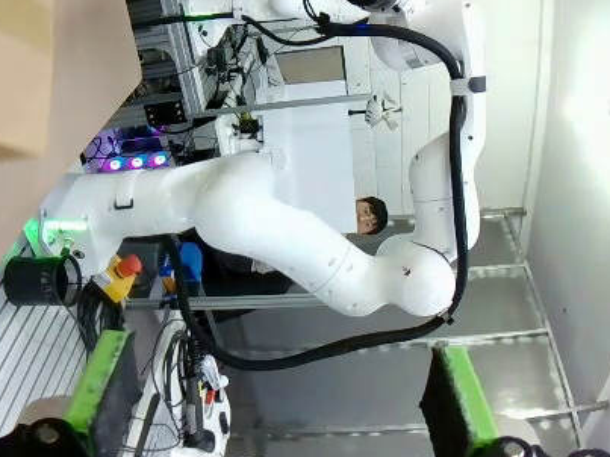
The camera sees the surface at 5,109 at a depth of 0.43 m.
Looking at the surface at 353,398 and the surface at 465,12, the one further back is the surface at 353,398.
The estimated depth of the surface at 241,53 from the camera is 2.42 m.
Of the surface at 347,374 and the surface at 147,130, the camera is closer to the surface at 147,130.
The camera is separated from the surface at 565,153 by 3.17 m.
